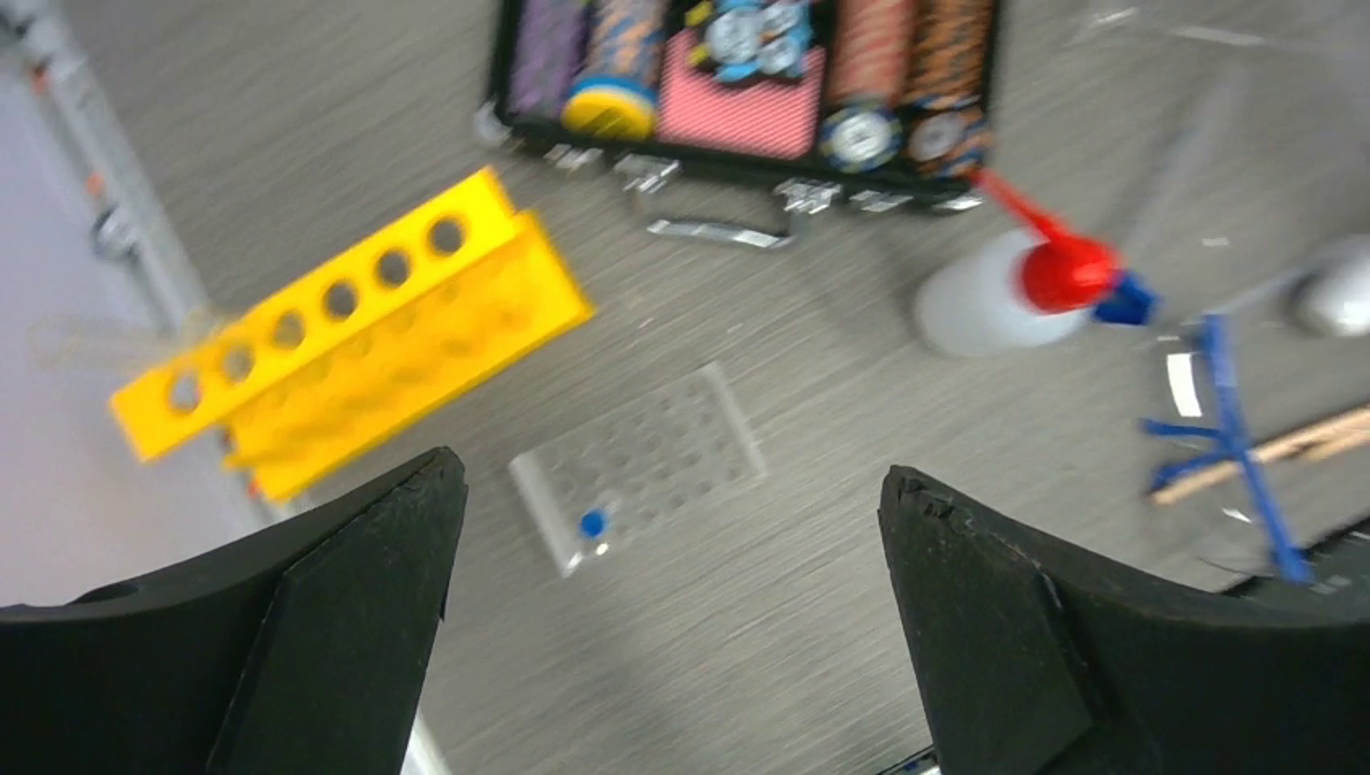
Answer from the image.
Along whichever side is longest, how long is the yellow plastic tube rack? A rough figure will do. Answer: 231mm
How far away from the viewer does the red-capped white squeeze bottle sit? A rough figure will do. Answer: 330mm
